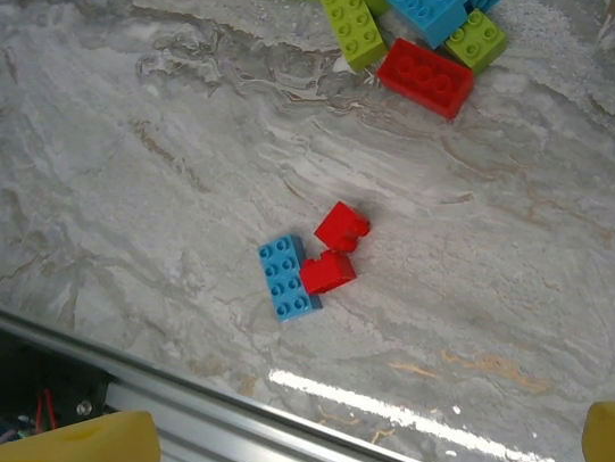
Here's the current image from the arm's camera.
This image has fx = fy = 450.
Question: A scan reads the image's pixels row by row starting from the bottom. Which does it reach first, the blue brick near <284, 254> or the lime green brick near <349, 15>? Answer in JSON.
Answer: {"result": "the blue brick"}

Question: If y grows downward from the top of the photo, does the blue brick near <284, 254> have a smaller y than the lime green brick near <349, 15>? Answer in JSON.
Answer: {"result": "no"}

